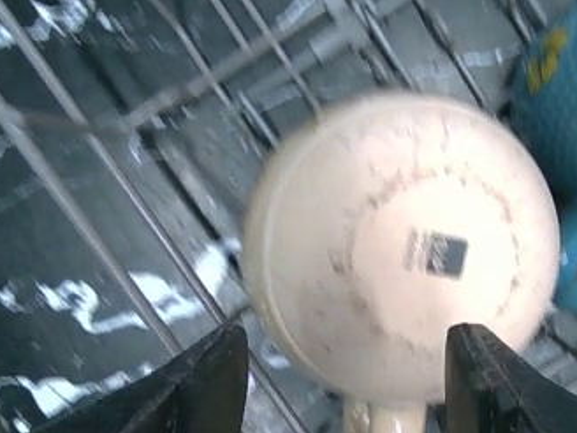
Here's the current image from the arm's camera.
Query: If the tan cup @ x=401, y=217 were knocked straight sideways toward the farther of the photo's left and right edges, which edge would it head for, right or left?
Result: Left.
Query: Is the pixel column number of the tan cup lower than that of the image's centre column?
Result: No.
